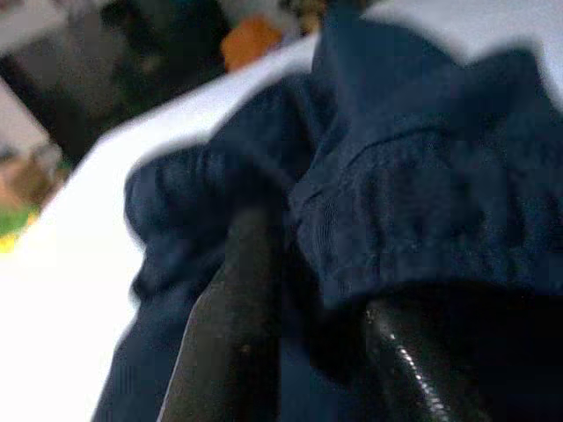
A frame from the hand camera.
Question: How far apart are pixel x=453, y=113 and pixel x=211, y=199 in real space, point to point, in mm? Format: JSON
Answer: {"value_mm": 69}

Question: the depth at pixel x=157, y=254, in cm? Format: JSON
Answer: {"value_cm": 10.9}

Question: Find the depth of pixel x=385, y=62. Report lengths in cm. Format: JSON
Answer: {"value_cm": 10.7}

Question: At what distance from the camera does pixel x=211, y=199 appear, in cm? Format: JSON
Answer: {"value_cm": 10.9}

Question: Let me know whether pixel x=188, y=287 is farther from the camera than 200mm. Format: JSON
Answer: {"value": false}

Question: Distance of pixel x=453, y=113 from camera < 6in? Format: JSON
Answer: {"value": true}

